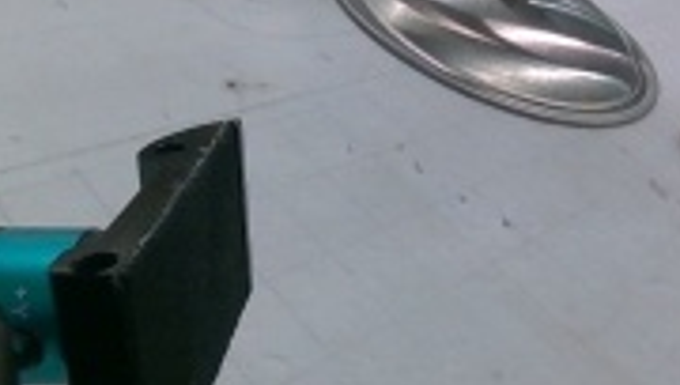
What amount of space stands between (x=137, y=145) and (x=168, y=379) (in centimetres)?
13.7

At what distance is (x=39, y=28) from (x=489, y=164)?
13.7cm

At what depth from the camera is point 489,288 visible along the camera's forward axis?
0.684 feet

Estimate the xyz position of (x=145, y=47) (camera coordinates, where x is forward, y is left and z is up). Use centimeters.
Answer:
(24.4, 5.6, 4.3)

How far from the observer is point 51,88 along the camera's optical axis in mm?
216

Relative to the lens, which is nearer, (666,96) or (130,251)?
(130,251)

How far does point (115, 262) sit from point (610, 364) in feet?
0.518

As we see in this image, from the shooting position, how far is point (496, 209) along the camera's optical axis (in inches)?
9.25

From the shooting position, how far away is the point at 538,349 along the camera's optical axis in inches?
7.75

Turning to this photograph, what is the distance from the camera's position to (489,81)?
28.8cm

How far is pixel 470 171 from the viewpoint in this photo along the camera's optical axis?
0.246 meters

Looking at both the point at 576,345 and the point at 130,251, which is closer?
the point at 130,251

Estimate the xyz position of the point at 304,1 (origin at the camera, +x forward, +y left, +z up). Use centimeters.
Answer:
(29.8, 1.3, 7.0)

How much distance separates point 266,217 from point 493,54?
0.136 metres

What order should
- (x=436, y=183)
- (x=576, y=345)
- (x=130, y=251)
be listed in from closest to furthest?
(x=130, y=251)
(x=576, y=345)
(x=436, y=183)

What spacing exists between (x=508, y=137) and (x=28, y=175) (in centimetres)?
14.8

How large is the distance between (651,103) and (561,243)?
4.82 inches

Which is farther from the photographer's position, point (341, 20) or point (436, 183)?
point (341, 20)

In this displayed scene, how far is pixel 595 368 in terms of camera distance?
7.76 inches

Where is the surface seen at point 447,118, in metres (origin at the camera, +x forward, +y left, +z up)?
(0.266, -0.036, 0.024)

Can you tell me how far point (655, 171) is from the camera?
28.1cm

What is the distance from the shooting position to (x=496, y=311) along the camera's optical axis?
0.202 m

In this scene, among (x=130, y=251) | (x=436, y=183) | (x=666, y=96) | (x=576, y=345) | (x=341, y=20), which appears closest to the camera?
(x=130, y=251)
